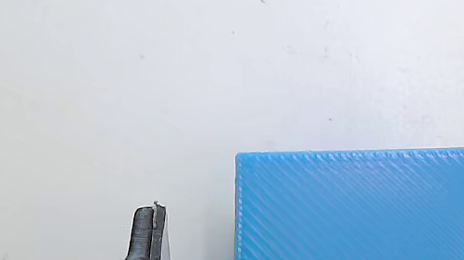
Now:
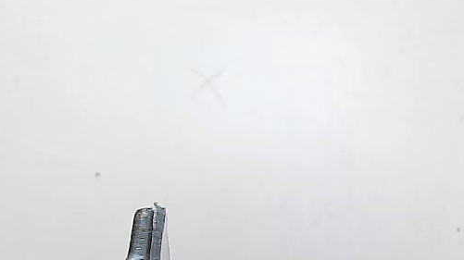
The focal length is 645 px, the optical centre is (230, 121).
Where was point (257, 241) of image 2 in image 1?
out of view
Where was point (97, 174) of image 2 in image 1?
out of view
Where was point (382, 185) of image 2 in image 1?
out of view
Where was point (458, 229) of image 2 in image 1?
out of view
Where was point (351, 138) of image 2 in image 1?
out of view
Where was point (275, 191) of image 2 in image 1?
out of view
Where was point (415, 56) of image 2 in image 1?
out of view
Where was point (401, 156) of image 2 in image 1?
out of view
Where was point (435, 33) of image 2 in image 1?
out of view
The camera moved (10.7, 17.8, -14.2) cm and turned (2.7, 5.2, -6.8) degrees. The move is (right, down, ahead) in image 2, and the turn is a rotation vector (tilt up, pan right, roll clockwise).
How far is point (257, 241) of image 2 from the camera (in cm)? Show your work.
In image 1: out of view, so can't triangulate
Depth by eye ≈ 21.6 cm
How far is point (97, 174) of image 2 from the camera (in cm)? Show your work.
In image 1: out of view, so can't triangulate
Depth by eye ≈ 22.1 cm
